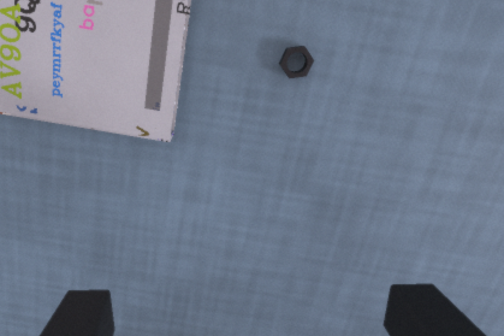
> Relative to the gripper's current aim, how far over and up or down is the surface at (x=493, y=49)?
8.5 centimetres right, then 5.2 centimetres up
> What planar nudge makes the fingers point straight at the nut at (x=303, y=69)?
2.3 centimetres right, then 4.6 centimetres up
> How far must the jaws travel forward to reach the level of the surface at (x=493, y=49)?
6.4 centimetres
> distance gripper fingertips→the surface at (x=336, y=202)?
7.9 centimetres
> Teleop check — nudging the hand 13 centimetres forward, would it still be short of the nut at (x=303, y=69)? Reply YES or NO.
NO
